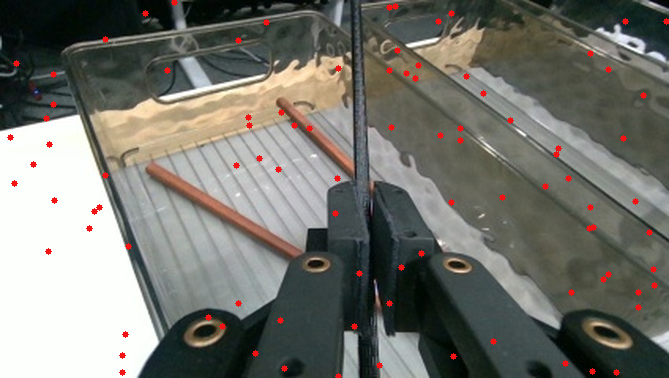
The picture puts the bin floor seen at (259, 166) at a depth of 9.4 inches.
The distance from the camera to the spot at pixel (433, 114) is 7.3 inches.
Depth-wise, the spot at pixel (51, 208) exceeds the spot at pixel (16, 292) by 1.2 inches.
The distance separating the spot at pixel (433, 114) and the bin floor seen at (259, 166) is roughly 4.8 inches.
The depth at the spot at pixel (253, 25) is 8.6 inches.
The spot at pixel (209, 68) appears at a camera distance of 55.1 inches.
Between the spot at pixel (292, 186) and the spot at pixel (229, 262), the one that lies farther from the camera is the spot at pixel (292, 186).
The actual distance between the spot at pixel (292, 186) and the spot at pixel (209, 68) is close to 53.6 inches.
